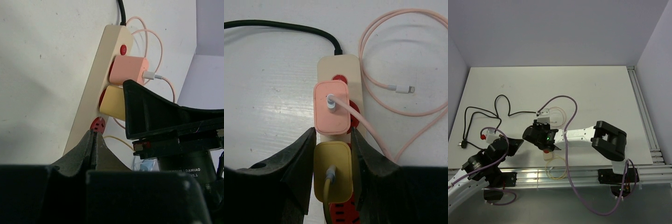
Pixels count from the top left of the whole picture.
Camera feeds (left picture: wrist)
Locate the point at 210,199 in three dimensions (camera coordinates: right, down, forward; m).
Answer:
(0.092, 0.081, 0.173)

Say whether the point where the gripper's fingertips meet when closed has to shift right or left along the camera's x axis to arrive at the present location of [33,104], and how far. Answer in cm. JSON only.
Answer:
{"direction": "left", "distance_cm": 7.5}

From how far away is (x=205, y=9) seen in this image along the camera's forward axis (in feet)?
2.246

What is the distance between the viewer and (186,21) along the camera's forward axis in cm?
61.9

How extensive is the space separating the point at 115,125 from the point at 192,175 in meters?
0.216

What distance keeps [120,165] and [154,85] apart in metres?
0.468

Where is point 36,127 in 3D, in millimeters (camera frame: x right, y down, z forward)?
(-90, 19, 212)

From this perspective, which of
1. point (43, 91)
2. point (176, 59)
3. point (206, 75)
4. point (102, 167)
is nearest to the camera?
point (102, 167)

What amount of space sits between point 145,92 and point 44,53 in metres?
0.123

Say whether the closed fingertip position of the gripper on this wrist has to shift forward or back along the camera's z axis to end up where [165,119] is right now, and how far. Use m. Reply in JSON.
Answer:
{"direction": "forward", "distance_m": 0.045}

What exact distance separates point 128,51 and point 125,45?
1.4 centimetres

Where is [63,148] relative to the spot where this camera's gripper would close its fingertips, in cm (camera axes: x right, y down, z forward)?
(-5.7, 3.5, 11.3)

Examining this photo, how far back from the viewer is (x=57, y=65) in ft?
0.709

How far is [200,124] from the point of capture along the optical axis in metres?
0.172

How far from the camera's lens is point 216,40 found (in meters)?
0.804

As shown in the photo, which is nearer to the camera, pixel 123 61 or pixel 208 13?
pixel 123 61

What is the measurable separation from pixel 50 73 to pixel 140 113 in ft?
0.375

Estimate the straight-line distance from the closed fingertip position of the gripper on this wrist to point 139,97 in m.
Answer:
0.089

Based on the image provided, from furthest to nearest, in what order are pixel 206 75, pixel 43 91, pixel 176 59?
pixel 206 75, pixel 176 59, pixel 43 91

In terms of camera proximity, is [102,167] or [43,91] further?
[43,91]

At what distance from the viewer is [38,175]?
0.032m

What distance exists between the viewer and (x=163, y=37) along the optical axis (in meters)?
0.483

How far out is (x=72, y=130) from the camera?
0.864 ft

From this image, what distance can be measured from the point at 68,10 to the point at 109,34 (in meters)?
0.075

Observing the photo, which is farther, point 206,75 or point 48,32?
point 206,75

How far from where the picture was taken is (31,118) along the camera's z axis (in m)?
0.203

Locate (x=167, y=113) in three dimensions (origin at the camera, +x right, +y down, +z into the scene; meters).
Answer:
(0.058, 0.001, 0.196)
